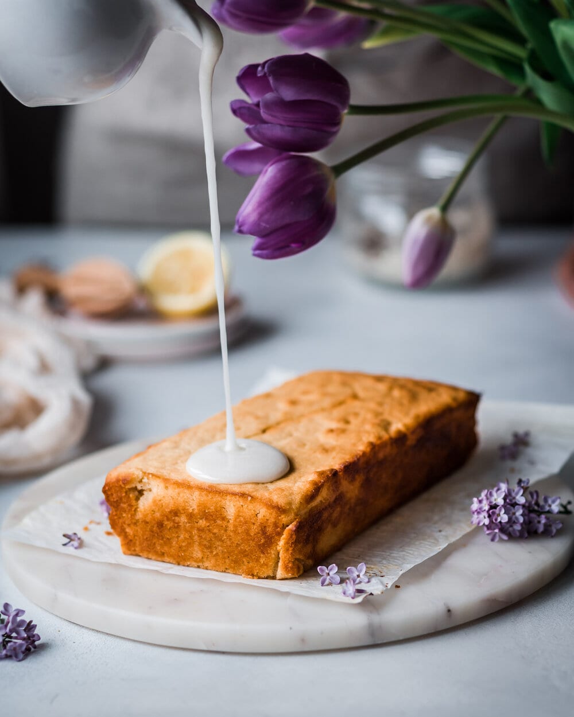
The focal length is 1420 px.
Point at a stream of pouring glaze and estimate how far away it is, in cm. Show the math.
Pixel: (232, 447)
Opposite edges: (200, 14), (236, 479)
Size in pixels = √((236 - 200)² + (479 - 14)²) = 466 px
Real size ≈ 23.8 cm
Distance = focal length · real size / size in pixels = 1420 · 23.8 / 466 = 72.5 cm
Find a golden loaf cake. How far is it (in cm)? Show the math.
Pixel: (321, 480)
Opposite edges: (117, 535), (473, 412)
Size in pixels = √((473 - 117)² + (535 - 412)²) = 377 px
Real size ≈ 19.7 cm
Distance = focal length · real size / size in pixels = 1420 · 19.7 / 377 = 74.2 cm
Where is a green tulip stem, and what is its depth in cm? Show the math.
Pixel: (430, 105)
Opposite edges: (346, 112), (523, 100)
Size in pixels = √((523 - 346)² + (112 - 100)²) = 177 px
Real size ≈ 8.7 cm
Distance = focal length · real size / size in pixels = 1420 · 8.7 / 177 = 69.8 cm
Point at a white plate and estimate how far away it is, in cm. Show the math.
Pixel: (152, 333)
Opposite edges: (62, 335), (244, 329)
Size in pixels = √((244 - 62)² + (335 - 329)²) = 182 px
Real size ≈ 14.1 cm
Distance = focal length · real size / size in pixels = 1420 · 14.1 / 182 = 110.0 cm
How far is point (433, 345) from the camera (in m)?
1.136
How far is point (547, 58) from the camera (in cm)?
70.5
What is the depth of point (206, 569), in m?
0.719
